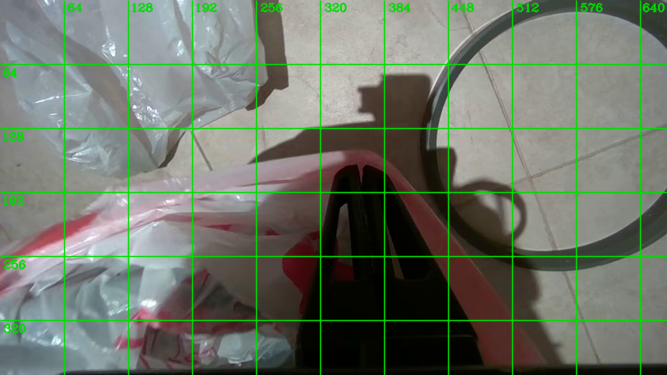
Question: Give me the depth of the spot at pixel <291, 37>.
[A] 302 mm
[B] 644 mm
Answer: A

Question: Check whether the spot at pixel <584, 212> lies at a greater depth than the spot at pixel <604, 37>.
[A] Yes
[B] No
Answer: A

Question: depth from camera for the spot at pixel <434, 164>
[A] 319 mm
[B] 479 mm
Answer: A

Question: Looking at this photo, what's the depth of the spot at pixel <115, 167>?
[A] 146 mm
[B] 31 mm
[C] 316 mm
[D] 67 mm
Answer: C

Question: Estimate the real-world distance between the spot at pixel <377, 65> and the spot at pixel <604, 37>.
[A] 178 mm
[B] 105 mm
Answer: A

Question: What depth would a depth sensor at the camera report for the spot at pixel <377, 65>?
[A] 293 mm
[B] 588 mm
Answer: A

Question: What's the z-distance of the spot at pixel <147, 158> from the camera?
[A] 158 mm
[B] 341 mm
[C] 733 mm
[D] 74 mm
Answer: B

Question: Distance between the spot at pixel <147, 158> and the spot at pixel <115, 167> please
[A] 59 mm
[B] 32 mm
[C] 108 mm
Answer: B

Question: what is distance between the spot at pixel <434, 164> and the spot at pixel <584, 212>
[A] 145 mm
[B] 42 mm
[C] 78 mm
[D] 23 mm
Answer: A

